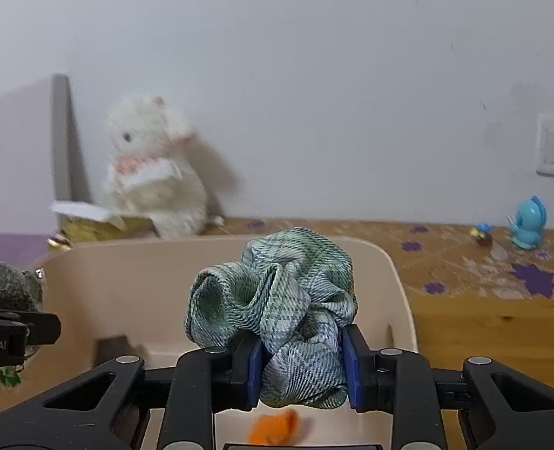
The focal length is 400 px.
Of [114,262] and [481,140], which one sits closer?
[114,262]

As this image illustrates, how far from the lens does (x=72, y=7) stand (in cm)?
59.1

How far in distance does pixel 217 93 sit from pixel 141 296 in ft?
1.20

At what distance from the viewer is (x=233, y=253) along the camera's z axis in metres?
0.32

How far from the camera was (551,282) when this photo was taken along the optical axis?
0.40 m

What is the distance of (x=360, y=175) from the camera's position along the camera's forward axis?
23.15 inches

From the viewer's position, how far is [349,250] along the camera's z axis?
29.3cm

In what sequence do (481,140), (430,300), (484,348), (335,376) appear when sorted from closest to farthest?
(335,376) < (484,348) < (430,300) < (481,140)

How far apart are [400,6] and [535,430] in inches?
21.69

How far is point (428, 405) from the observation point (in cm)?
6.9

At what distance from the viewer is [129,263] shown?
334mm

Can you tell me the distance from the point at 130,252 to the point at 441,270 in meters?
0.35

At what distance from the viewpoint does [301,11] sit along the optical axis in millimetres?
512

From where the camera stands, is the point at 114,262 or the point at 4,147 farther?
the point at 4,147

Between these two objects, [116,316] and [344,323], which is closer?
[344,323]

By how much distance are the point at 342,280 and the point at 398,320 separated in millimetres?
106

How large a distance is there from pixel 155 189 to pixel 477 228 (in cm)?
44.5

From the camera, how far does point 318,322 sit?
125 millimetres

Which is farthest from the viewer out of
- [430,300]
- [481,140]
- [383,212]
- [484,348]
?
[383,212]

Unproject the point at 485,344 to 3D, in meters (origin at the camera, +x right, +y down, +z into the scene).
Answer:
(0.195, 0.112, 0.330)

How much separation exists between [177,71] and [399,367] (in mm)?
609

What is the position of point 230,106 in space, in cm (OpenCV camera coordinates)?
(-7.2, -18.2, 59.8)

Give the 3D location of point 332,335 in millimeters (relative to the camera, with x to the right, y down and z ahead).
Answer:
(17, 35, 122)
